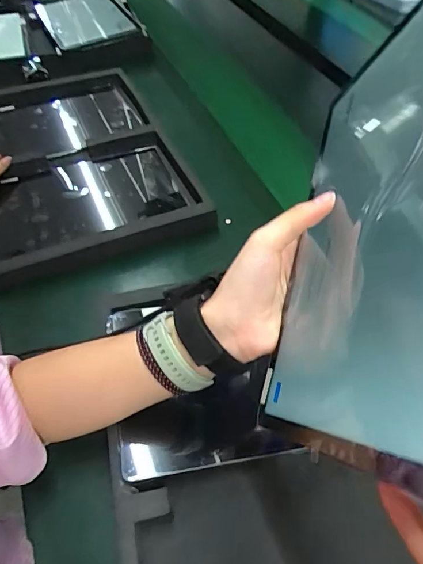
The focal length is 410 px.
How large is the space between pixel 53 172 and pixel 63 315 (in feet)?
0.771

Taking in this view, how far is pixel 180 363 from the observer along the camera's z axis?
0.283 m

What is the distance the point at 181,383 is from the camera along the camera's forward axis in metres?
0.288

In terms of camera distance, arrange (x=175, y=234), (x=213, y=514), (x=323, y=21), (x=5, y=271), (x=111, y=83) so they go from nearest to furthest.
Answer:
(x=213, y=514), (x=5, y=271), (x=175, y=234), (x=111, y=83), (x=323, y=21)

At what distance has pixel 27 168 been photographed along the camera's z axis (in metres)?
0.599

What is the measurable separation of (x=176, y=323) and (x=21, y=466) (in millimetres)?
167

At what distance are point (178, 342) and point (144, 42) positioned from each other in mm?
753

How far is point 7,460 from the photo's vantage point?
0.971 ft

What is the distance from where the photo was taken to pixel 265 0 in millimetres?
1232

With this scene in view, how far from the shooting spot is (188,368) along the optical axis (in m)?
0.285

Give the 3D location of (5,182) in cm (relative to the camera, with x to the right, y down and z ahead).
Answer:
(-28.9, -13.9, 59.3)

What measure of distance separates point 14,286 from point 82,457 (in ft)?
0.716

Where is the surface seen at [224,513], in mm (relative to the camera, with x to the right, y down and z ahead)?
(11, 192, 332)

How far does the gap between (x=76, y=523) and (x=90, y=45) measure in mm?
817

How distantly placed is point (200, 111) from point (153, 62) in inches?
5.87

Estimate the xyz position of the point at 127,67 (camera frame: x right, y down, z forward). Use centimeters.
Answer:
(-15.8, -40.4, 80.6)

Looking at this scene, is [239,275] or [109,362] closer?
[239,275]

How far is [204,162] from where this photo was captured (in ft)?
2.416

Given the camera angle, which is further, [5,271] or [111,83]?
[111,83]

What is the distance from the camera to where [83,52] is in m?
0.819

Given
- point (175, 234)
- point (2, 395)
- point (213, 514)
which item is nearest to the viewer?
point (2, 395)

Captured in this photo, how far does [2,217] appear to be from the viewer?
540mm

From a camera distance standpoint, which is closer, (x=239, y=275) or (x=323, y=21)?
(x=239, y=275)
